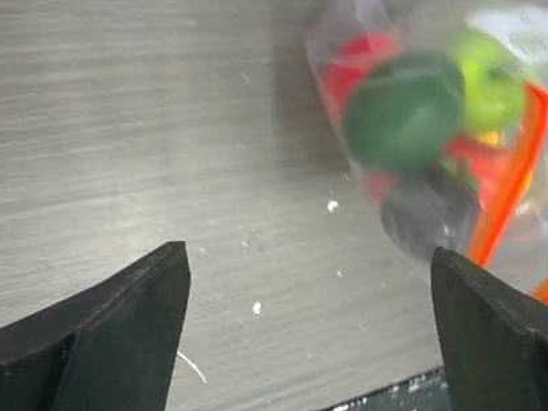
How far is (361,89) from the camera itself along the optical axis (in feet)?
1.052

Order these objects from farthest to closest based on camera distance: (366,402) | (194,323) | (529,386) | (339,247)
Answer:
(366,402) > (339,247) > (194,323) > (529,386)

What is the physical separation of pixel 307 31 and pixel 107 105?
0.162 metres

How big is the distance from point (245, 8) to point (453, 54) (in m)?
0.159

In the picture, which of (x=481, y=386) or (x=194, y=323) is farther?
(x=194, y=323)

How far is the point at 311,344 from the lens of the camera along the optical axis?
0.468 meters

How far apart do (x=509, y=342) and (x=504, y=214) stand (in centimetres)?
15.6

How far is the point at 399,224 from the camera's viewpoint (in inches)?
13.26

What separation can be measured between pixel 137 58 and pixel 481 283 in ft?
1.044

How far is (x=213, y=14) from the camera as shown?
15.05 inches

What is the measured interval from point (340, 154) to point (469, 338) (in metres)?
0.349

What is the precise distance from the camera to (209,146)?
40.0 centimetres

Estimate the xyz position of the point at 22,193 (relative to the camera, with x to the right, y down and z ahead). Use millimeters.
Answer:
(-165, -8, 359)

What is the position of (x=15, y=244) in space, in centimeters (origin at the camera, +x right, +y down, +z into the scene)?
(-17.2, 2.6, 36.4)

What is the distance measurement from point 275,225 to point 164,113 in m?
0.125

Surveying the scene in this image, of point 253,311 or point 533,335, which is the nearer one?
point 533,335

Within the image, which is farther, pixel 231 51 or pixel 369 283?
pixel 369 283

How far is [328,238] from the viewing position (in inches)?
17.87

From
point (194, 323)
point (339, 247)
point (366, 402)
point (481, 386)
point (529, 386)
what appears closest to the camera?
point (529, 386)

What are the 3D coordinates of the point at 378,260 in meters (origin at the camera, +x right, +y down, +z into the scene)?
(0.096, 0.050, 0.478)

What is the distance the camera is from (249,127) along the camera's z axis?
40.9 centimetres

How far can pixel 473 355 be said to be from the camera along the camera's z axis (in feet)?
0.323

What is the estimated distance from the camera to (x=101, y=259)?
0.386 m
